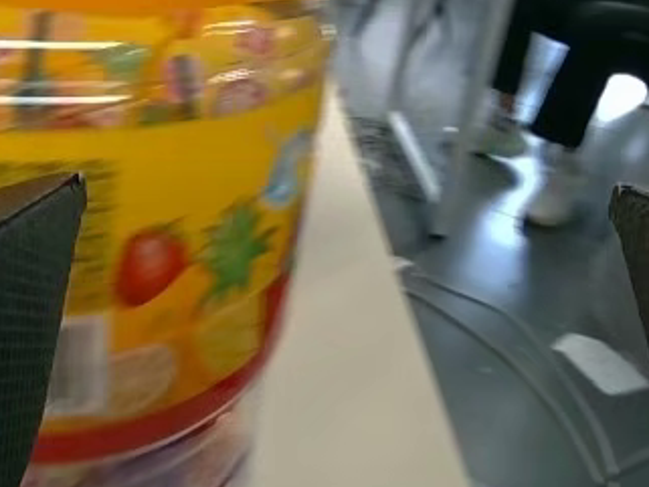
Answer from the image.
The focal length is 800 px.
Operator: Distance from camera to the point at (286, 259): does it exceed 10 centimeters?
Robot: Yes
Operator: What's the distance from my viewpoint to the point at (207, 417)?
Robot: 18.0 centimeters
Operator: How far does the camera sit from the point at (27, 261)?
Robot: 8.1 centimeters
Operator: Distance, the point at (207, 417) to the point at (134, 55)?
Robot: 8.8 centimeters
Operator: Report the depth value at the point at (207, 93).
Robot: 13.6 centimeters
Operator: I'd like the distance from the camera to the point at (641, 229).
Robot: 9.9 centimeters
